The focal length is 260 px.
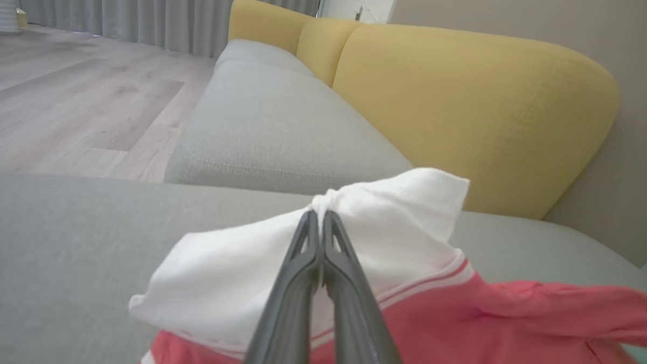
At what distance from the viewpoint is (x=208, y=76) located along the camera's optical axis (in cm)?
238.8

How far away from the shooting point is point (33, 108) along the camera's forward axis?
110.2cm

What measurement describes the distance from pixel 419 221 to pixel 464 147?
0.576m

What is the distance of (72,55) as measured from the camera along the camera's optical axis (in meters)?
1.928

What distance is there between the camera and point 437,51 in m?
0.749

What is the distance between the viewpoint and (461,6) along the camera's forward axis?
108.5cm

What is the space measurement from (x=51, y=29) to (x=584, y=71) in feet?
13.408

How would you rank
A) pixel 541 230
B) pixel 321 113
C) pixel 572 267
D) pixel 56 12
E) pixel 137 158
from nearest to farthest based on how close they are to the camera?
pixel 572 267
pixel 541 230
pixel 321 113
pixel 137 158
pixel 56 12

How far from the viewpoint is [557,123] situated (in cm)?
51.2

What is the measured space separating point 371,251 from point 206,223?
0.670 ft

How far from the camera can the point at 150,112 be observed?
1.385 meters

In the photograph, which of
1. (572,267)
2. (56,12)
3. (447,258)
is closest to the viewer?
(447,258)

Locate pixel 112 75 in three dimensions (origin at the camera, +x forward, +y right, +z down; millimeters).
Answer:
(1753, -1434, -728)

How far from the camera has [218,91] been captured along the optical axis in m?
0.764

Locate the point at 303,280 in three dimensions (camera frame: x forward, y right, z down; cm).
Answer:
(7.2, -0.6, 2.7)

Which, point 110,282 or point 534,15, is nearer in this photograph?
point 110,282

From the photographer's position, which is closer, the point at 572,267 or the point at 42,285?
the point at 42,285

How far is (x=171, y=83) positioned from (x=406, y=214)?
7.440 ft

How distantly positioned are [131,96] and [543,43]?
1.863 meters

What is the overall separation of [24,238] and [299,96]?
76.4 centimetres

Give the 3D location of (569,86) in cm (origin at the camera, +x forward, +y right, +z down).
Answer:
(48.7, 45.9, -17.9)

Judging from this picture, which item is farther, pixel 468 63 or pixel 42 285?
pixel 468 63

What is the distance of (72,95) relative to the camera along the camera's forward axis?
52.14 inches
